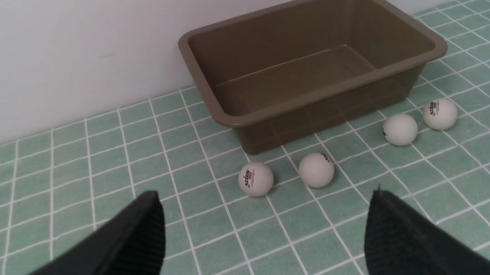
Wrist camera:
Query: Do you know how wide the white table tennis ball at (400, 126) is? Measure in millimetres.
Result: Roughly 39 millimetres
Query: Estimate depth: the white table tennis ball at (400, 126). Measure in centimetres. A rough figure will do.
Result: Roughly 49 centimetres
